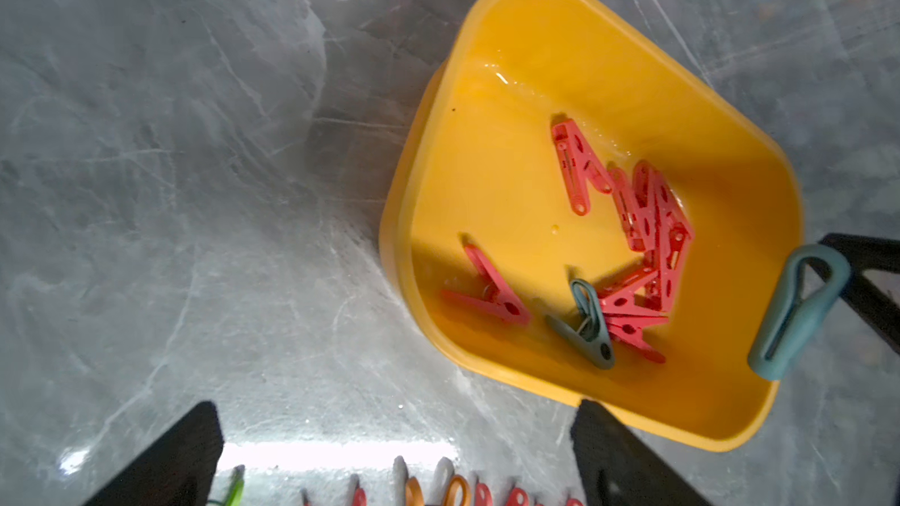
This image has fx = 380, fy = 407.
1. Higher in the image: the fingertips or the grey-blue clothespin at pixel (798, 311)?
In the image, the grey-blue clothespin at pixel (798, 311) appears higher than the fingertips.
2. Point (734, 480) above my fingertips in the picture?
No.
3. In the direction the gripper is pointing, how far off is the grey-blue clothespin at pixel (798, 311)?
The grey-blue clothespin at pixel (798, 311): 0.052 m.
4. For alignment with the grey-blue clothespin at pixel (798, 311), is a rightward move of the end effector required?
yes
